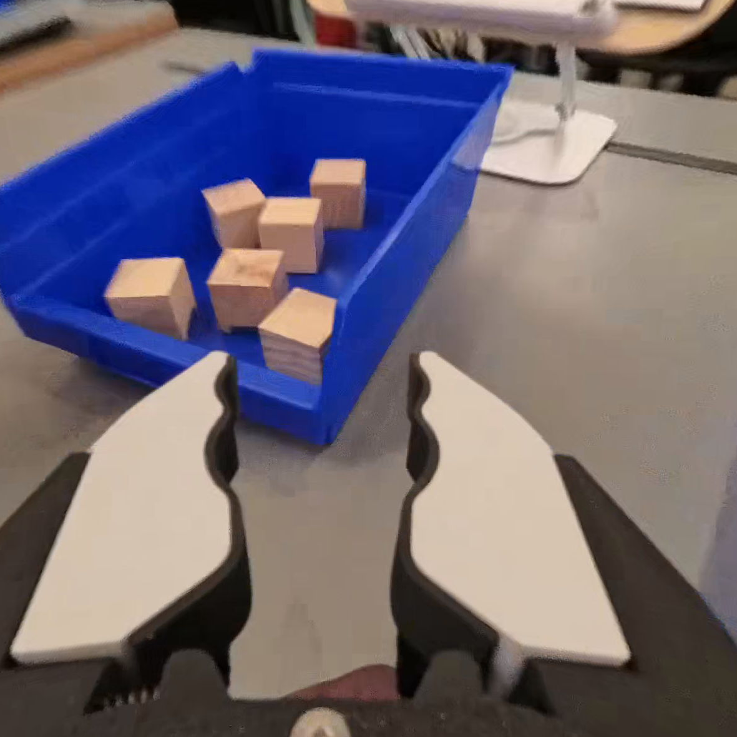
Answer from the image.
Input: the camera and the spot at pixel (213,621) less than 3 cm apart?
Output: No
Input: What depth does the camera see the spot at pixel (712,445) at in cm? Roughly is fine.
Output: Approximately 27 cm
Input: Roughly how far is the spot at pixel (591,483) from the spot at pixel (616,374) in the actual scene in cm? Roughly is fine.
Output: Approximately 24 cm
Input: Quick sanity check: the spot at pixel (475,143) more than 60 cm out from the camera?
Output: No
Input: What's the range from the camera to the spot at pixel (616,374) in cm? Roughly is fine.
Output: Approximately 30 cm
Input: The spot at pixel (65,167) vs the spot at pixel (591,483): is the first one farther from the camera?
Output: Yes
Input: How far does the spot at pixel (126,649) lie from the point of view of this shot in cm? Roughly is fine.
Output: Approximately 6 cm
